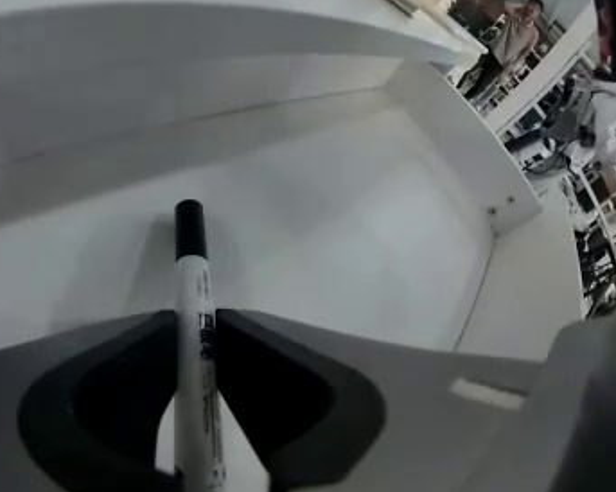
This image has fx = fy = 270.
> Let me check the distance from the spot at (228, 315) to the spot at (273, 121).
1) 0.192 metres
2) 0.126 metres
1)
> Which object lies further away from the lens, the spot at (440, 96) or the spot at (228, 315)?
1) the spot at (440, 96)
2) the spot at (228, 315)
1)
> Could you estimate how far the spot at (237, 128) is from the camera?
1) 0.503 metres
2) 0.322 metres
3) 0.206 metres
3)
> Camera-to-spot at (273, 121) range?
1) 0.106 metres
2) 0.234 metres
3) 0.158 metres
2)
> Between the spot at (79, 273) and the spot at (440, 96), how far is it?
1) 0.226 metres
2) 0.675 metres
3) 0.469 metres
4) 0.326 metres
3)
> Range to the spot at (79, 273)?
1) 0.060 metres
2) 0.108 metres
2)
